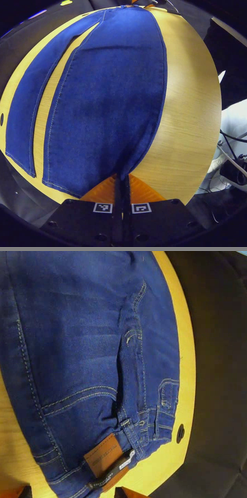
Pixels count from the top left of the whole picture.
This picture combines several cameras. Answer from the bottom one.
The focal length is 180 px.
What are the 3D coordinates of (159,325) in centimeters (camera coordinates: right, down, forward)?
(6.8, -9.9, 30.4)

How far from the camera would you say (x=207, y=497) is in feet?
1.398

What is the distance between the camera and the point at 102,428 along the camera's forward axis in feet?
0.541

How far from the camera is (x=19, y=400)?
105mm

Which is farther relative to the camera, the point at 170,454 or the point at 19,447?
the point at 170,454

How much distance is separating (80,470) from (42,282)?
0.190 metres

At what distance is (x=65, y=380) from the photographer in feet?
0.445

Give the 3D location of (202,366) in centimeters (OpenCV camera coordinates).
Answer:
(26.1, -4.2, 54.9)

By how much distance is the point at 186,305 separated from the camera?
0.571 meters

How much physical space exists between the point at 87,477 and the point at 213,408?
0.483m

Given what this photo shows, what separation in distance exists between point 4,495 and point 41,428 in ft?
0.226

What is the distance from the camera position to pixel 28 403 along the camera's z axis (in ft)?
0.361

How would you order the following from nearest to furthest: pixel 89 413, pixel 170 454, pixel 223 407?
1. pixel 89 413
2. pixel 170 454
3. pixel 223 407

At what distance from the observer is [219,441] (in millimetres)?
466

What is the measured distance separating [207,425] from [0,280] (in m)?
0.598

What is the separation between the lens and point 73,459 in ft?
0.435

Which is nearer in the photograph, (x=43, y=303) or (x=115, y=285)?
(x=43, y=303)

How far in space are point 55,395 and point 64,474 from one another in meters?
0.078

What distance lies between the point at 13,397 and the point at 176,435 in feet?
1.308

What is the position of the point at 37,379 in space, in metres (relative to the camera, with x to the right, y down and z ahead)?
(-0.060, 0.002, 0.116)

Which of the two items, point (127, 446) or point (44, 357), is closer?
point (44, 357)

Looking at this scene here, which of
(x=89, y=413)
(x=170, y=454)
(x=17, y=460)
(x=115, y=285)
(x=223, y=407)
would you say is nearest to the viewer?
(x=17, y=460)

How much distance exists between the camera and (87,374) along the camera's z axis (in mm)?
156
